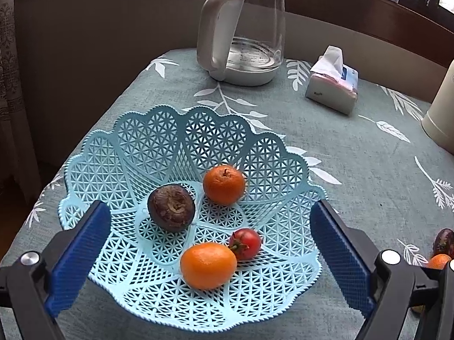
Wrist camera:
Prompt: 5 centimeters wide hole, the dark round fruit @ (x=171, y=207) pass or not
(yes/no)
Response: yes

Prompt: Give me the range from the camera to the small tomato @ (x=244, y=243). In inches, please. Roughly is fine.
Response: That's 8 inches.

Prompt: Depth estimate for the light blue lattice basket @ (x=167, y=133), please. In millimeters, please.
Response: 274 millimeters from the camera.

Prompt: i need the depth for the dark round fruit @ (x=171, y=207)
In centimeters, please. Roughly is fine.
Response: It's roughly 21 centimeters from the lens.

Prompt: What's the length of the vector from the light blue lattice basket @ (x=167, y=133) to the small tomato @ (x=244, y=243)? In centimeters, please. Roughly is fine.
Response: They're about 14 centimeters apart.

